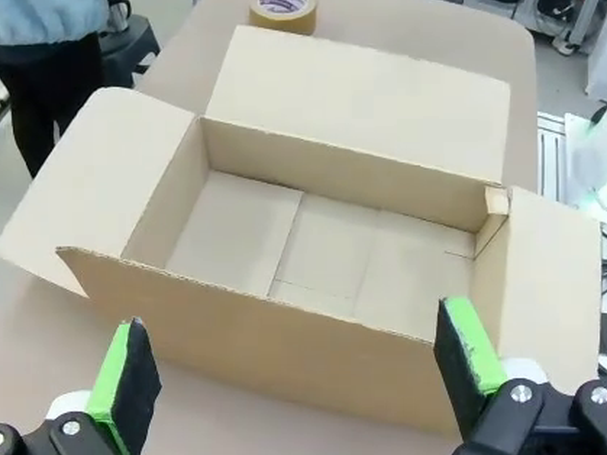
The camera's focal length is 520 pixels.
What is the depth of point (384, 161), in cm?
54.9
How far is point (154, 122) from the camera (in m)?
0.537
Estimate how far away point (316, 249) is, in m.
0.593
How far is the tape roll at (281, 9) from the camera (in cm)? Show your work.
Actual size: about 10.2 cm
Edges: (252, 4), (316, 14)
Apparent size = sqrt((316 - 252)^2 + (14 - 4)^2) = 65 px
Depth = focal length * actual size / apparent size = 520 * 10.2 / 65 = 81.6 cm
